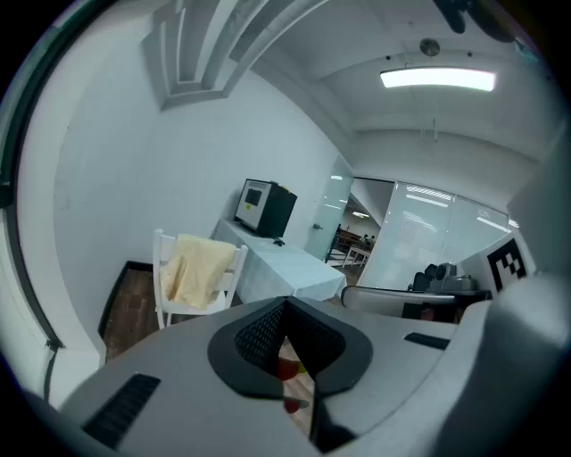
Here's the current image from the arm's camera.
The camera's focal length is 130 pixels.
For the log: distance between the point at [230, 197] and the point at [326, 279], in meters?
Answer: Estimated: 1.270 m.
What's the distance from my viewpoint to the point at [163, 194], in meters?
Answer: About 1.013 m.
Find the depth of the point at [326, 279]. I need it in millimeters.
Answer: It's roughly 753 mm from the lens.
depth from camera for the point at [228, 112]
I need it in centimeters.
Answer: About 110.4 cm.
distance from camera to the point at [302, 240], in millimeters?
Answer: Its depth is about 2283 mm.
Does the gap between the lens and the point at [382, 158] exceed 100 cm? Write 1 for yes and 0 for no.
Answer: 1
